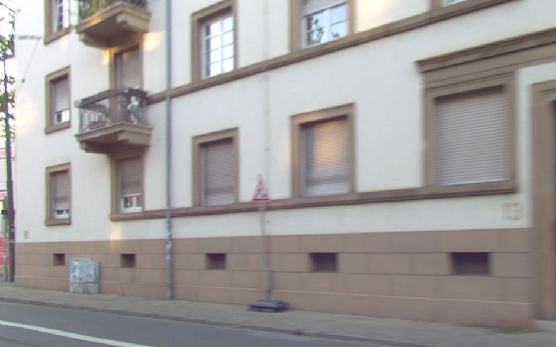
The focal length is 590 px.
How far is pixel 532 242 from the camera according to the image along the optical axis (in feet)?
31.2

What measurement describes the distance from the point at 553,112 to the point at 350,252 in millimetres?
4596

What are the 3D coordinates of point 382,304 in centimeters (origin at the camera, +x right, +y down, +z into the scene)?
(206, 249, 1135)

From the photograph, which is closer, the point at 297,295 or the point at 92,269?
the point at 297,295

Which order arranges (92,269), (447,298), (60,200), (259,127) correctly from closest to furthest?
(447,298), (259,127), (92,269), (60,200)

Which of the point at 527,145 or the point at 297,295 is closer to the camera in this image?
the point at 527,145

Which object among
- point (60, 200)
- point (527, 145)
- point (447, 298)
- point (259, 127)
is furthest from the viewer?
point (60, 200)

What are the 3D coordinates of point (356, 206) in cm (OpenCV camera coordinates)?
(160, 67, 1200)

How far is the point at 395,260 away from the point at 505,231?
2222mm

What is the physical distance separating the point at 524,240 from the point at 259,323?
5039mm

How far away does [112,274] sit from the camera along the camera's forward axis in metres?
18.1

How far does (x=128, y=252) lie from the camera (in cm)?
1747

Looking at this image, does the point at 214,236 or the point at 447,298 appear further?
the point at 214,236

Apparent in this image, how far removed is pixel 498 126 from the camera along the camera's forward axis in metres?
10.3

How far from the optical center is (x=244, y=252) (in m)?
14.2

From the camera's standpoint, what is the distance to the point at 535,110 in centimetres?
975

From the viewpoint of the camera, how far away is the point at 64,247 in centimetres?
2009

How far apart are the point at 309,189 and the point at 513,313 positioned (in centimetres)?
519

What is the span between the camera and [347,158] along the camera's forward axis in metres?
12.5

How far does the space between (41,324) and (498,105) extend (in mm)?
9779

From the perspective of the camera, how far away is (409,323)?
34.5 ft

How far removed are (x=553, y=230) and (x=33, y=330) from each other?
956 cm

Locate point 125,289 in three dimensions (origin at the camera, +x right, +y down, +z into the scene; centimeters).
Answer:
(-452, 338, 1744)
